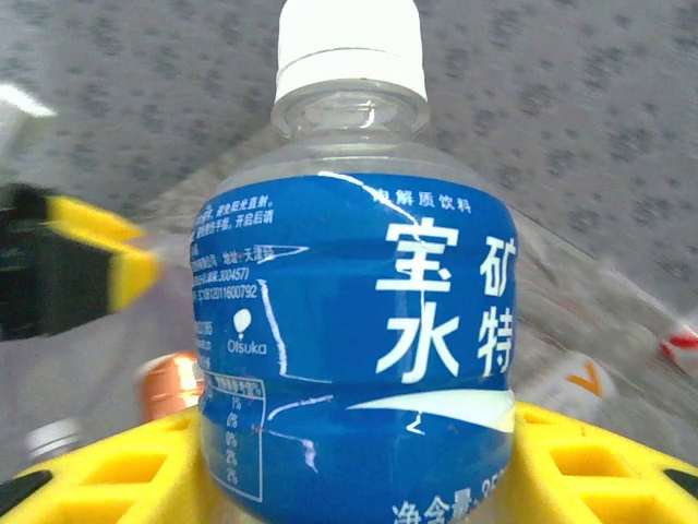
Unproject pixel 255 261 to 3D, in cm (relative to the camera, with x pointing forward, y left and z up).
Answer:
(6.3, 1.4, 0.0)

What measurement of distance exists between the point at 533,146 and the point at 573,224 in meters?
0.120

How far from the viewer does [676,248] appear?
481 millimetres

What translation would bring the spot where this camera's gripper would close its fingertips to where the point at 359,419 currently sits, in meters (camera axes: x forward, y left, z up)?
(-0.037, 0.000, 0.015)

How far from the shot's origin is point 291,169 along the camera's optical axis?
0.067 meters

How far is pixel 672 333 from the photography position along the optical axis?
455 mm

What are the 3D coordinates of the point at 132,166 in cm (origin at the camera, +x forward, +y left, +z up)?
(68.6, 35.4, 15.6)

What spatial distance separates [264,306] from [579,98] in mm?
514

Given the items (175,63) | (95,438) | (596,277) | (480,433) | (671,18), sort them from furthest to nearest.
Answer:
(175,63) > (596,277) > (671,18) > (95,438) > (480,433)

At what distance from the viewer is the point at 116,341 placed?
0.315m

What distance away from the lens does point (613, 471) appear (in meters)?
0.068

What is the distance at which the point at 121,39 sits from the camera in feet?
1.867

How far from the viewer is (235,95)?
2.435ft

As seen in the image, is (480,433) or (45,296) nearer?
(480,433)

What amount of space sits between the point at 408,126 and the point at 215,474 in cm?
7.2

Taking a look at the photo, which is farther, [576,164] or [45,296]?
[576,164]

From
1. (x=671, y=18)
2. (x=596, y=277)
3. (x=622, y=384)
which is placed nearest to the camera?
(x=671, y=18)

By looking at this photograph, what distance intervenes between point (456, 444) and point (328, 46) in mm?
73

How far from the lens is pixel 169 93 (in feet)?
2.160

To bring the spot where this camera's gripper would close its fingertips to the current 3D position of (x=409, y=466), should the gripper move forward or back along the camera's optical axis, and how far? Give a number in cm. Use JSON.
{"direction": "back", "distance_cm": 3.8}

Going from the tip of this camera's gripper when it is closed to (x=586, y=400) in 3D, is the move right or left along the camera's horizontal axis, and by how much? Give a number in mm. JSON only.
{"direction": "right", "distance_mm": 224}

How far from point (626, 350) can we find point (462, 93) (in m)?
0.384

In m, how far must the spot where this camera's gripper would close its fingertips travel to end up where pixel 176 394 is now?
0.221

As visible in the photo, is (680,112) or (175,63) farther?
(175,63)

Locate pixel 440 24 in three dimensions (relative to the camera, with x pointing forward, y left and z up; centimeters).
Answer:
(54.0, -11.4, 30.4)

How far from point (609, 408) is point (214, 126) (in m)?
0.718

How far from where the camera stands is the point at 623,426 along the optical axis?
450 mm
